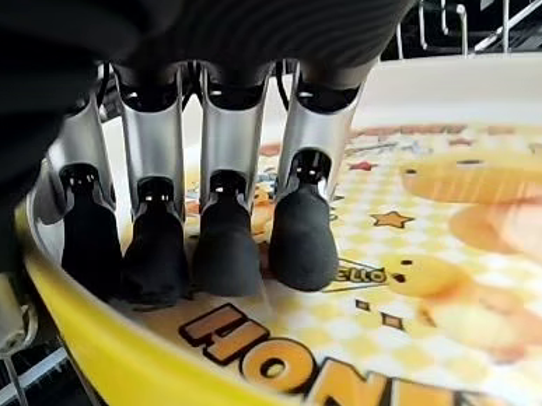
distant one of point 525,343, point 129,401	point 525,343
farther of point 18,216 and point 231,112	point 231,112
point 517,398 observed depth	96 millimeters
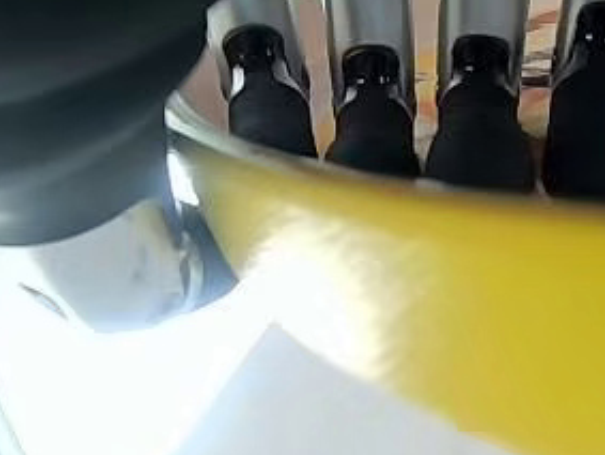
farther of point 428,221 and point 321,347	point 321,347
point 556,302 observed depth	73 millimeters
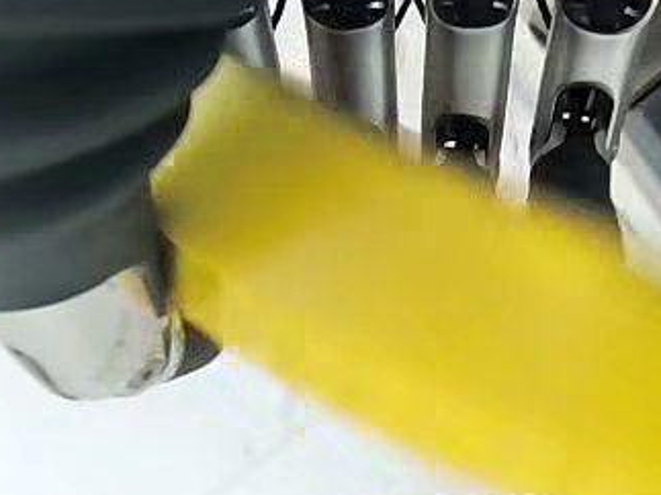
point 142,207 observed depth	80 millimeters
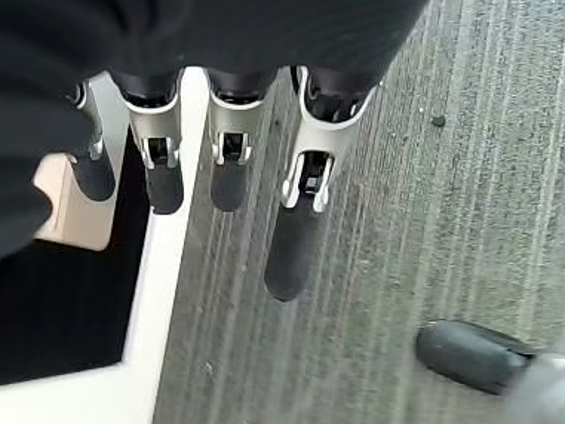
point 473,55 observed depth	634 millimeters
